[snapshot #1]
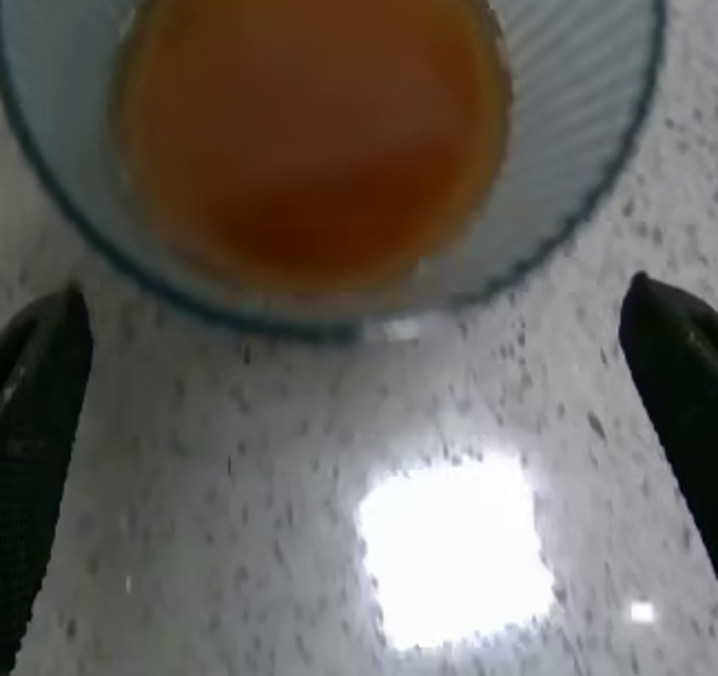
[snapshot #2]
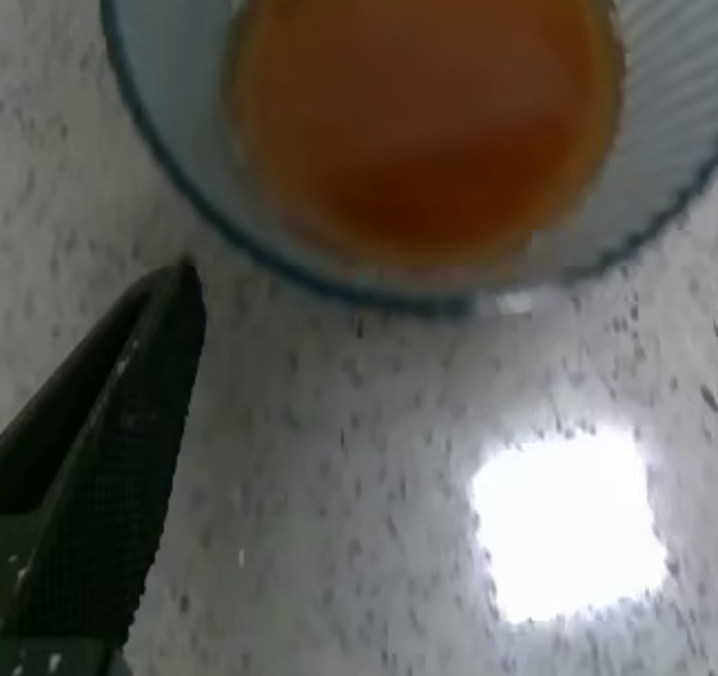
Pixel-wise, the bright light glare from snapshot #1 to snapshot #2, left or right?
right

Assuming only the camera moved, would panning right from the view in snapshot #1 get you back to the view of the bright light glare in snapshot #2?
no

